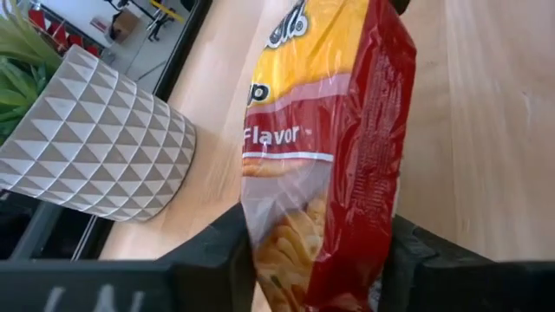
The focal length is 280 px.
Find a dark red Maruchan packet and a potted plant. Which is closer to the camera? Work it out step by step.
Dark red Maruchan packet: at (334, 76), depth ≈ 7.1 cm
Potted plant: at (97, 141), depth ≈ 21.2 cm
Comparison: 7.1 < 21.2
Closer: dark red Maruchan packet
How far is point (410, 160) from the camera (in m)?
0.137
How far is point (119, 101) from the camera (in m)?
0.227
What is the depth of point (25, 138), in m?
0.187
